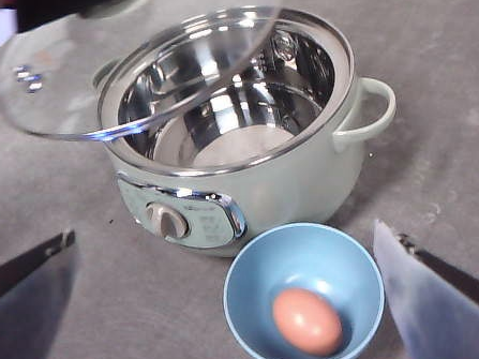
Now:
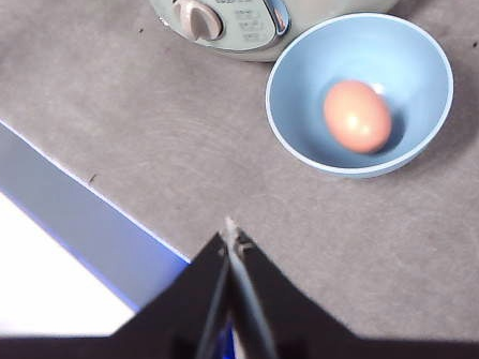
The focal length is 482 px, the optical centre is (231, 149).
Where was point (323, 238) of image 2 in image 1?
out of view
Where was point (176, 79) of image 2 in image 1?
[140, 269]
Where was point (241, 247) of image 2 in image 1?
on the gripper
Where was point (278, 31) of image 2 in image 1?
[235, 234]
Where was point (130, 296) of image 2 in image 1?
out of view
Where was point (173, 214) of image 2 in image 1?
out of view
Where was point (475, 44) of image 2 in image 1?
hidden
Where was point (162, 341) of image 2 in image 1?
on the gripper
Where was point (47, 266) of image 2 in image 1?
out of view
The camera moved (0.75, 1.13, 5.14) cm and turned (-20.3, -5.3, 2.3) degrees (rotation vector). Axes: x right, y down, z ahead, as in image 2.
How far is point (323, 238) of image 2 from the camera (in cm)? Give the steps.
Same point in image 1: out of view, so can't triangulate
Depth ≈ 34.4 cm
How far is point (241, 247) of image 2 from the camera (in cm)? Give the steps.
Same point in image 1: it moves with the camera, so can't triangulate
Depth ≈ 11.7 cm
